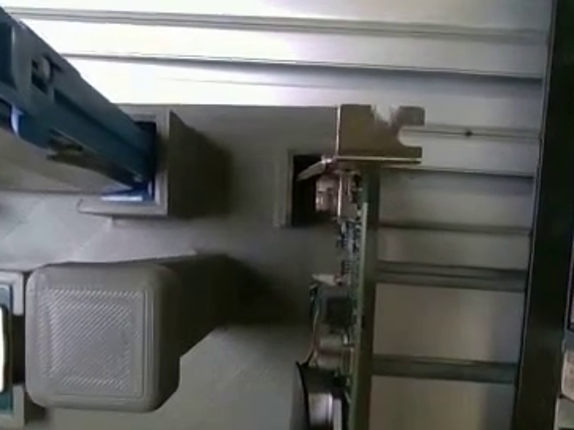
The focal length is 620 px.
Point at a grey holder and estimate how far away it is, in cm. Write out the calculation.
Location: (113, 329)
Edge pixels: (132, 263), (132, 410)
Size in the image = 410 - 263 = 147 px
Real size: about 2.9 cm
Distance = focal length * real size / size in the image = 620 * 2.9 / 147 = 12.2 cm
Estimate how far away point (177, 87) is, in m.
0.263
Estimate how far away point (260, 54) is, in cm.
26.0
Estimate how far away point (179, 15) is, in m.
0.261
